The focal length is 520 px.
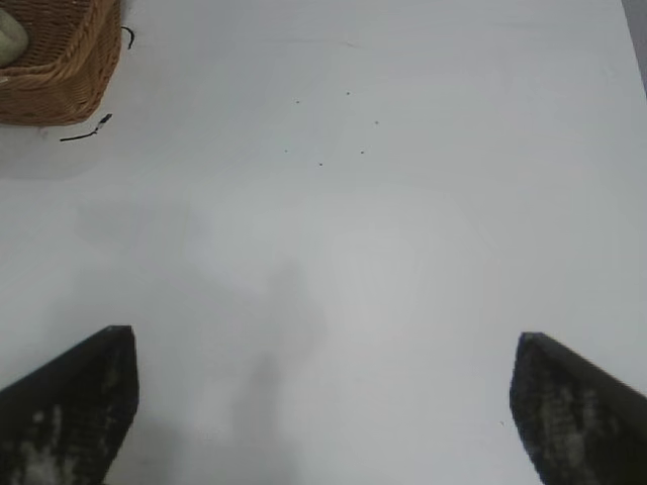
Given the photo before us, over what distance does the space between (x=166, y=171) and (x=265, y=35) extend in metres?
0.184

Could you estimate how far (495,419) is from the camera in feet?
1.038

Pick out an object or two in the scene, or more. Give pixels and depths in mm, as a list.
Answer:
- basket (61, 85): 400 mm

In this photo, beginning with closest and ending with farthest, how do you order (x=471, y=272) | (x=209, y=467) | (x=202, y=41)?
(x=209, y=467), (x=471, y=272), (x=202, y=41)

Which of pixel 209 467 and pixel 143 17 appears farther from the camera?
pixel 143 17

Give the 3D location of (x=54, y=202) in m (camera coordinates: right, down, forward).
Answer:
(-0.215, -0.023, 0.412)

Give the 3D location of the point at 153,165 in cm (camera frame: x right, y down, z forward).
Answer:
(-14.4, -5.5, 43.1)

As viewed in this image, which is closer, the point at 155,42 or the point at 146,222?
the point at 146,222

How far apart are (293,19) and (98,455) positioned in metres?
0.499

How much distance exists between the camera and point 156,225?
0.398 metres

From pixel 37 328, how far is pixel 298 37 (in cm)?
34.6

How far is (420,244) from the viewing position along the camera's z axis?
38.4 centimetres

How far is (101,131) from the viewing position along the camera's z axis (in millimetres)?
451

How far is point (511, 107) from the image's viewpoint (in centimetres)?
45.7

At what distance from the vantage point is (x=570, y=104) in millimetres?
457

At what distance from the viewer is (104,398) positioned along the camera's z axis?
0.341 feet

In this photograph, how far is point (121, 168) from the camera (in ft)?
1.408

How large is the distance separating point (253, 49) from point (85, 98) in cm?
16.1
